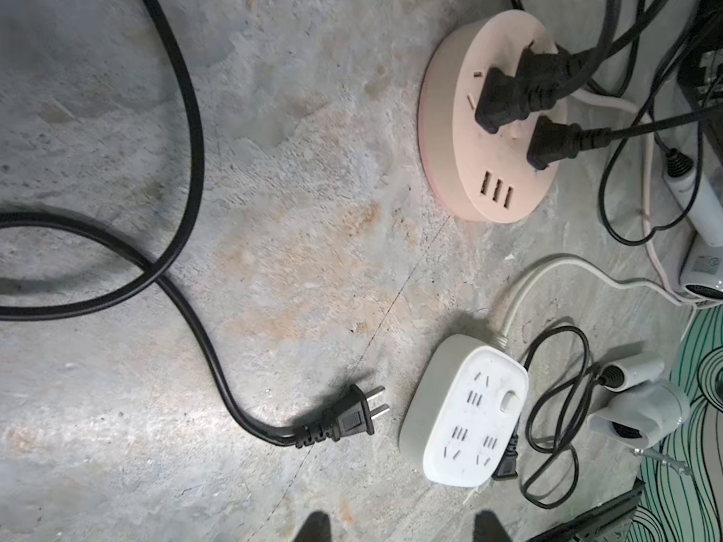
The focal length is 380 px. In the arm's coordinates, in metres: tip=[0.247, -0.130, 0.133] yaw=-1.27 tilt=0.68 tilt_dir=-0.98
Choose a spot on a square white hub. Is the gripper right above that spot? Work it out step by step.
Square white hub: pixel (465, 415)
Where the gripper would land: (244, 356)
Offset right in the picture ≈ 0.133 m
Offset up in the picture ≈ -0.066 m
Picture right, in the arm's axes = (cos(yaw), sin(yaw)) = (cos(-1.27), sin(-1.27)) = (0.296, -0.955)
Picture up, in the arm's axes = (-sin(yaw), cos(yaw)) = (0.955, 0.296)
Move = offset right × picture right + offset up × picture up = 0.133 × (0.296, -0.955) + (-0.066) × (0.955, 0.296) = (-0.024, -0.147) m
Target = tip + move = (0.247, -0.130) + (-0.024, -0.147) = (0.223, -0.277) m
Distance to move = √((-0.024)² + (-0.147)²) = 0.149 m
Lined up (within 0.02 m)? 0.149 ≥ 0.02, so no
